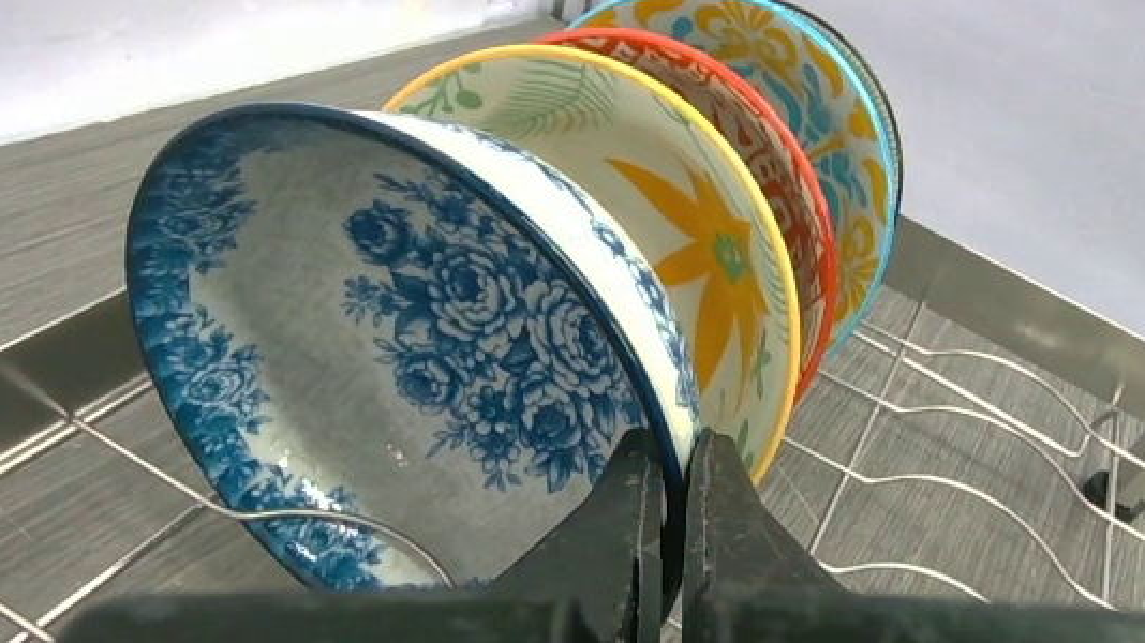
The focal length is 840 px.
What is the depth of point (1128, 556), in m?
0.33
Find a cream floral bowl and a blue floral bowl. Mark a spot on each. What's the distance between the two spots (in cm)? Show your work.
Cream floral bowl: pixel (592, 116), depth ~ 18.2 cm
Blue floral bowl: pixel (397, 326), depth ~ 17.2 cm
Offset in the image plane ~ 6.0 cm
Depth offset = 18.2 - 17.2 = 1.0 cm
Total distance = sqrt(offset in the image plane**2 + depth offset**2) = sqrt(6.0**2 + 1.0**2) = 6.1 cm
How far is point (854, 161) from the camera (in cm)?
23.3
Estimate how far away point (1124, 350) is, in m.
0.32
